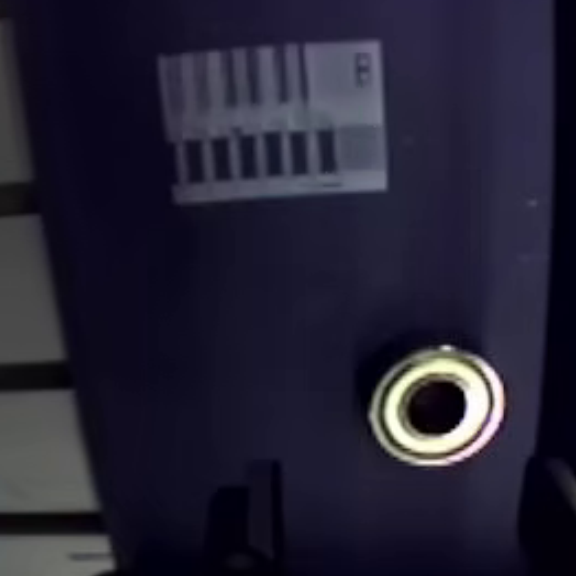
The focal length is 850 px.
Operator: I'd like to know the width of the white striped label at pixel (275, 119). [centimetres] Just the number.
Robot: 5.0
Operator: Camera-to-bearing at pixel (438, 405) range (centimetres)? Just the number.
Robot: 21.7
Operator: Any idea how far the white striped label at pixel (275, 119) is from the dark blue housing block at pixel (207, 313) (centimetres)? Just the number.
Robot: 5.1
